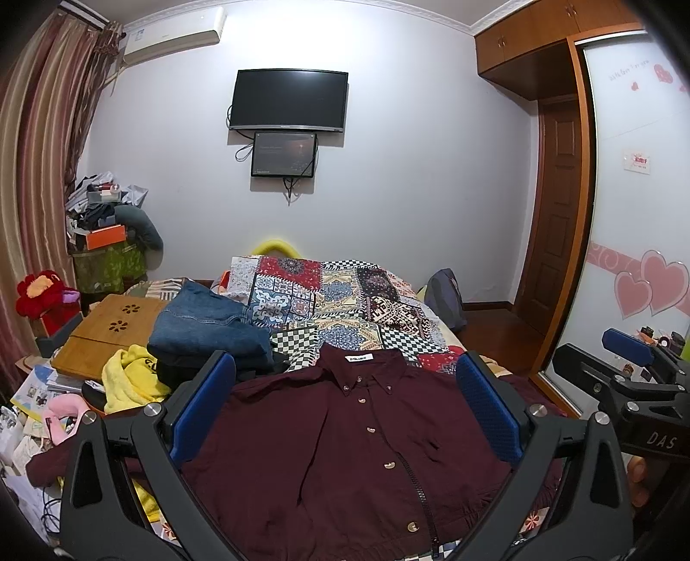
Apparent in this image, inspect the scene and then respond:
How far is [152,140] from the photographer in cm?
127.4

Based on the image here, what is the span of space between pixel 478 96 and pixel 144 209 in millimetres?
2643

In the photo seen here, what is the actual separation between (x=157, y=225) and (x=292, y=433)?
1786mm

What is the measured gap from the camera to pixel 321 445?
1.026 ft

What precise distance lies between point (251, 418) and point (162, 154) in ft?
5.907

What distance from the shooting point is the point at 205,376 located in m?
0.087

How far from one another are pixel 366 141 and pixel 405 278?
1.024 metres

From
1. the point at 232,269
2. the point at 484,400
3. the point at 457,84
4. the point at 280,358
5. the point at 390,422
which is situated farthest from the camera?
the point at 457,84

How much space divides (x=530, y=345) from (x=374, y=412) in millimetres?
1855

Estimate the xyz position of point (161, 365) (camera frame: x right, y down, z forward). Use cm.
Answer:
(-35.5, 16.6, 40.1)

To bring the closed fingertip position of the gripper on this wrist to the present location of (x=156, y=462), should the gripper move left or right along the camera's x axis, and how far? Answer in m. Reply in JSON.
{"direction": "left", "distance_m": 0.048}

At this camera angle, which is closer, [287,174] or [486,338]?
[287,174]

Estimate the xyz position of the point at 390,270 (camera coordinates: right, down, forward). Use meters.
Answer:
(0.329, -0.062, 1.903)

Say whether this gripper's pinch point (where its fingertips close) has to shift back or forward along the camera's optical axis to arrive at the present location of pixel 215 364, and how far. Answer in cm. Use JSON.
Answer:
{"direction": "back", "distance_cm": 3.5}

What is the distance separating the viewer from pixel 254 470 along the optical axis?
24.9 centimetres

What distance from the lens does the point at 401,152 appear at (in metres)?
1.625

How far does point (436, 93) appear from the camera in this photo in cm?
149.9

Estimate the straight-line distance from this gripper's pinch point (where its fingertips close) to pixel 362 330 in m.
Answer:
0.560

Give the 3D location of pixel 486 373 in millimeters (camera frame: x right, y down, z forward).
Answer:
(54, 36, 87)

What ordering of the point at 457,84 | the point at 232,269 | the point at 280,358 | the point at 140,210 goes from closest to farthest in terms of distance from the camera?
the point at 280,358 < the point at 232,269 < the point at 140,210 < the point at 457,84

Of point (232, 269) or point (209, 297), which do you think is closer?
point (209, 297)

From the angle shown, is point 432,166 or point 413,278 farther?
point 413,278

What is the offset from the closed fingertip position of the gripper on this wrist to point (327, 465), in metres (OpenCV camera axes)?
(-0.022, 0.193, 0.135)

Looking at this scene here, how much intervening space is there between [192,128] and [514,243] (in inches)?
106.86

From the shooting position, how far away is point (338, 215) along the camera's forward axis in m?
1.706

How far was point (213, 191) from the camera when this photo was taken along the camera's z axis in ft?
4.932

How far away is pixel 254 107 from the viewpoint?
1314 millimetres
